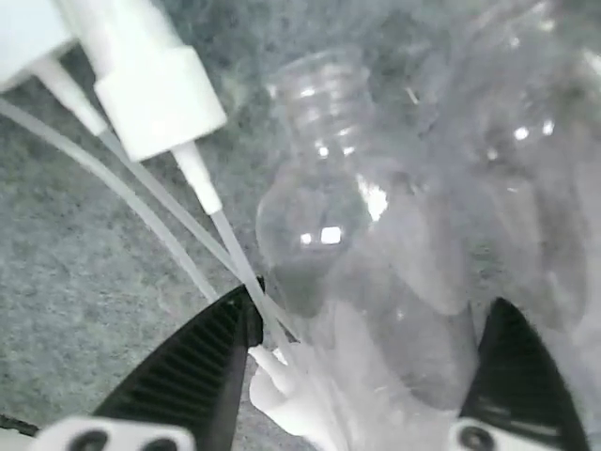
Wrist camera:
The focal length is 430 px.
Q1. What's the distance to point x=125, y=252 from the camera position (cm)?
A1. Approx. 13.5cm

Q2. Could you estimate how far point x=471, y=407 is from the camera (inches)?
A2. Approx. 3.2in

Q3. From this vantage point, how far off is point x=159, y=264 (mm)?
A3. Approx. 136mm

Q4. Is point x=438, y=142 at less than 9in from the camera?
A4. Yes

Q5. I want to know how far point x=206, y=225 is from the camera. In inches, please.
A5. Approx. 5.1in

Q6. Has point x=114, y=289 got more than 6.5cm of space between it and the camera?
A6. Yes

